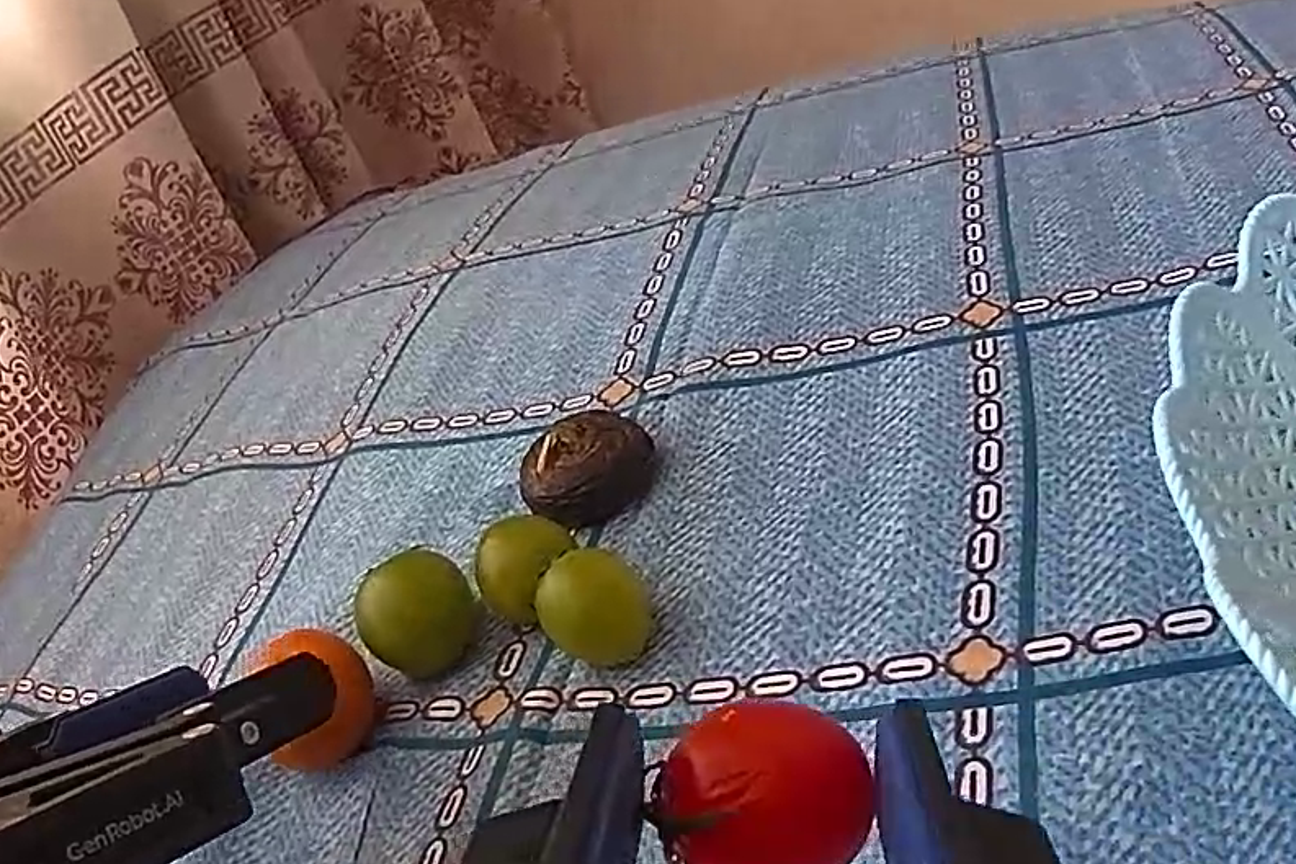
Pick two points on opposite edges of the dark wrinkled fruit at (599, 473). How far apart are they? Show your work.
Actual size ≈ 3.5 cm
Edges: (535, 442), (642, 495)
Apparent size = sqrt((642 - 535)^2 + (495 - 442)^2) = 119 px
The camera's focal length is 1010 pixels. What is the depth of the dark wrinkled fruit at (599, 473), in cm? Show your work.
Distance = focal length * actual size / apparent size = 1010 * 3.5 / 119 = 29.7 cm
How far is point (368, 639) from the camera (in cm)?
26.1
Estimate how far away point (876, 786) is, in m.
0.116
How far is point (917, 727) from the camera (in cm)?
11.2
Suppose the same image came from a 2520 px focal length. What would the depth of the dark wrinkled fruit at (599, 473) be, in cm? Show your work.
Distance = focal length * actual size / apparent size = 2520 * 3.5 / 119 = 74.1 cm
